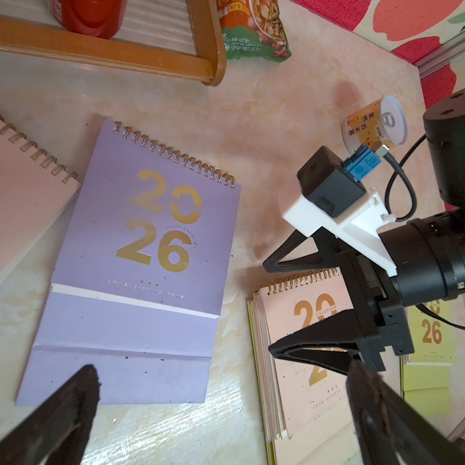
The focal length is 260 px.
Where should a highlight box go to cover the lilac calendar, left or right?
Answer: Left.
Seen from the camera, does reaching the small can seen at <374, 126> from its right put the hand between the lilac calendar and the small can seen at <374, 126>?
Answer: No.
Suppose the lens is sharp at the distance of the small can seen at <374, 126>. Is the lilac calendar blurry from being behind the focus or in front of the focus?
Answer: In front of the focus.
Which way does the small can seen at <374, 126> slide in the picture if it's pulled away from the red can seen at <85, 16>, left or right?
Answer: Right.
